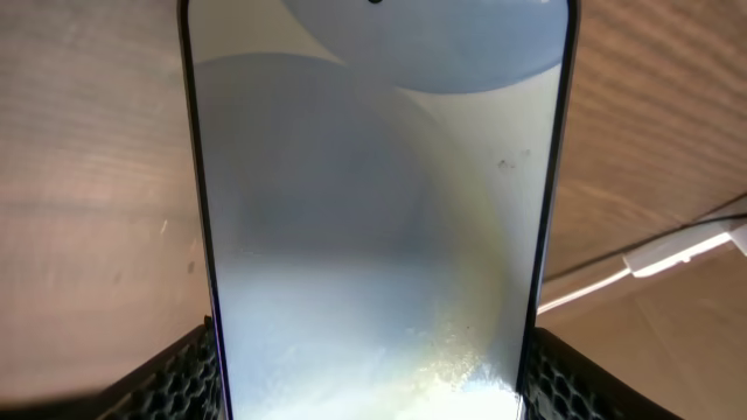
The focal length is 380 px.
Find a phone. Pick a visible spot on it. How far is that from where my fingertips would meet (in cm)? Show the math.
Where the fingertips would meet: pixel (370, 345), depth ≈ 9.5 cm
Phone: pixel (377, 106), depth ≈ 7.1 cm
Forward = object depth − fingertip depth = 7.1 − 9.5 = -2.4 cm
Right of the fingertips ≈ 0.2 cm
Down from the fingertips ≈ -5.3 cm
Distance = √(forward² + right² + down²) = √((-2.4)² + 0.2² + (-5.3)²) = 5.8 cm
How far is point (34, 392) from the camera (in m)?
0.293
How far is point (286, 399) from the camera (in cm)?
8.9
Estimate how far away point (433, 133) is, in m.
0.072
